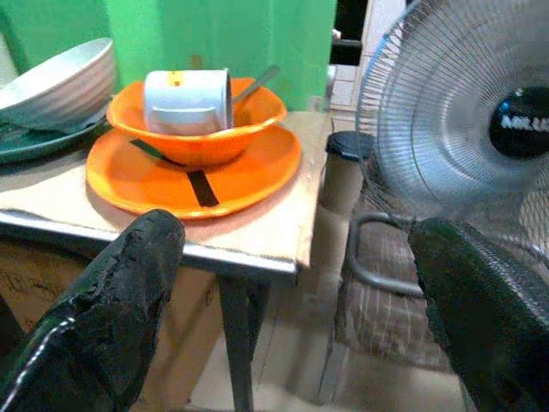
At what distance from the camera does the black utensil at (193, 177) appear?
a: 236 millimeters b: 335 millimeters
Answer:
b
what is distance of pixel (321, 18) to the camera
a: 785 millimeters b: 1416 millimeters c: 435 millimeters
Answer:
c
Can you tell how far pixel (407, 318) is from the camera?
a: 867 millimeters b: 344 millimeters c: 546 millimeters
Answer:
c
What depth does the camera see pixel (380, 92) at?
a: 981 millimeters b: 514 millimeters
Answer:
b
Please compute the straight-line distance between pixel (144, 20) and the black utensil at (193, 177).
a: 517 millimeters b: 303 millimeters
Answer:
b
